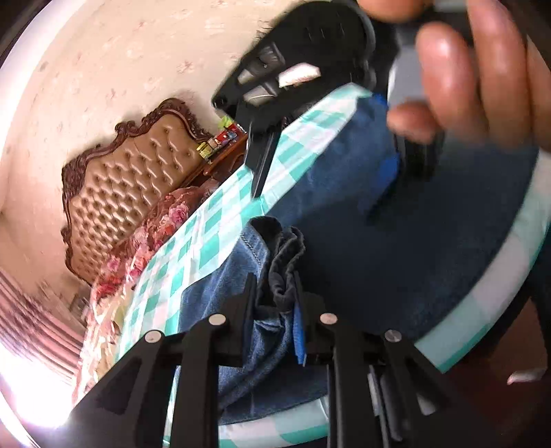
- which is deeper the floral bedcover or the spot at column 359, row 110
- The floral bedcover.
- What depth does the camera see the spot at column 417, row 204 at?
- ~5.9 inches.
